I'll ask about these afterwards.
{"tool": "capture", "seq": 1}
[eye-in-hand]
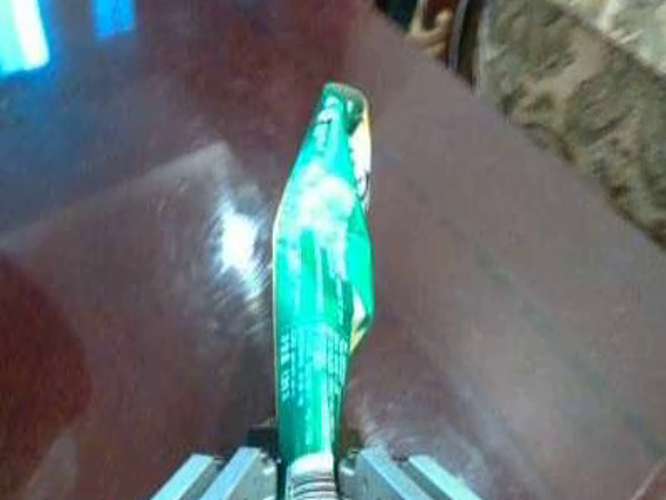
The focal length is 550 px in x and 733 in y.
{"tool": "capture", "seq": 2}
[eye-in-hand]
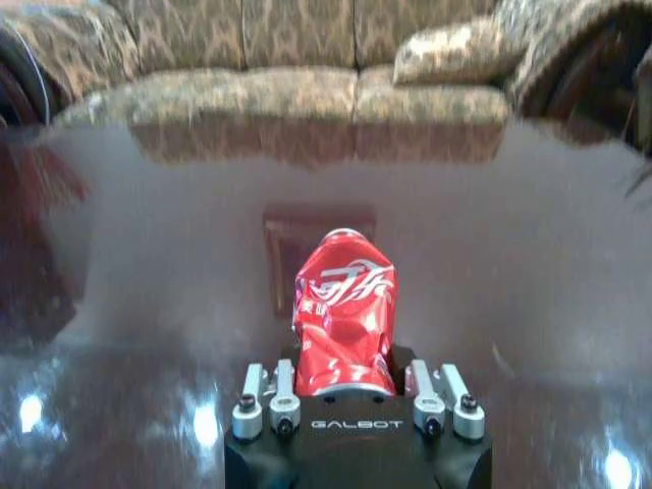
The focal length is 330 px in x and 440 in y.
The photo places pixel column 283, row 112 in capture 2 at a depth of 42.4 inches.
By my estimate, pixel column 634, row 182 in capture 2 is 18.6 inches from the camera.
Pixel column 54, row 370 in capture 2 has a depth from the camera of 10.2 inches.
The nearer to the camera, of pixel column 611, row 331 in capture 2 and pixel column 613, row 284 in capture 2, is pixel column 611, row 331 in capture 2.
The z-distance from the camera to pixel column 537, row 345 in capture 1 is 12.2 inches.
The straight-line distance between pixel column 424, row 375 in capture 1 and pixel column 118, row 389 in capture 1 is 6.0 inches.
